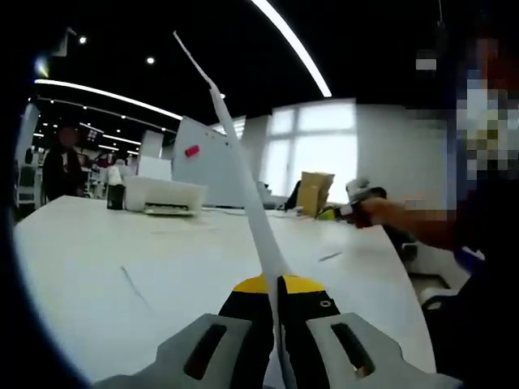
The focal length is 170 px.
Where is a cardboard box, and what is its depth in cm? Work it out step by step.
Position in the image: (312, 194)
Endpoints: (298, 190), (327, 196)
Apparent size = √((327 - 298)² + (196 - 190)²) = 30 px
Real size ≈ 31.6 cm
Depth = focal length × real size / apparent size = 170 × 31.6 / 30 = 179.1 cm
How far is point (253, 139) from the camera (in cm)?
336.1
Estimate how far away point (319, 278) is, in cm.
27.4
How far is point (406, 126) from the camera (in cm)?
185.8
